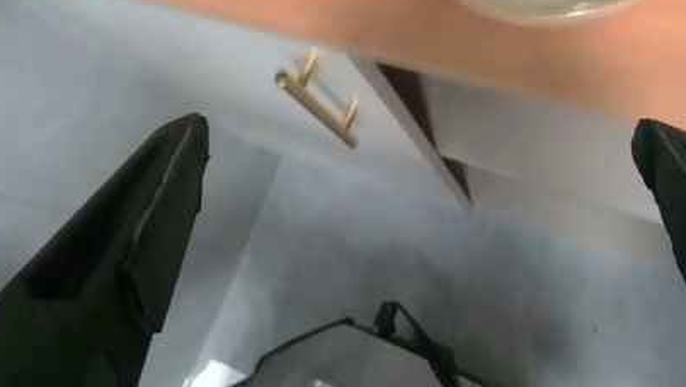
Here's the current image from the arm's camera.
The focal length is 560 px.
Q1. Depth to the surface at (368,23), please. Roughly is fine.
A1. 29 cm

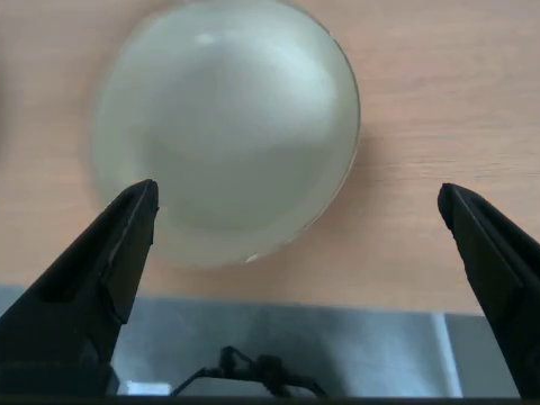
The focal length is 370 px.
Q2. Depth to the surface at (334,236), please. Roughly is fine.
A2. 20 cm

